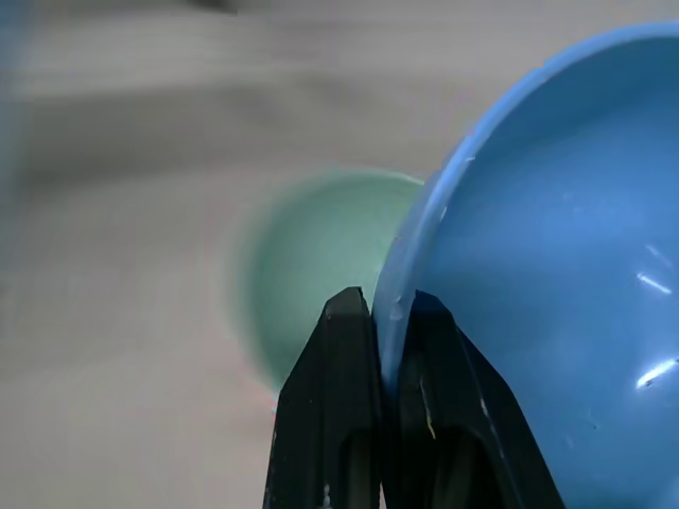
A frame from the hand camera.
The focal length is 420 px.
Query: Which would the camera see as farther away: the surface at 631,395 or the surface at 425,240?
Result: surface at 631,395
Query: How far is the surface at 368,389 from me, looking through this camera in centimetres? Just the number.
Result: 6.1
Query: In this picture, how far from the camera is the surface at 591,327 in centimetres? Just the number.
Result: 13.4
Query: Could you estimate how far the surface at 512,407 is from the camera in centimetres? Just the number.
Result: 6.2
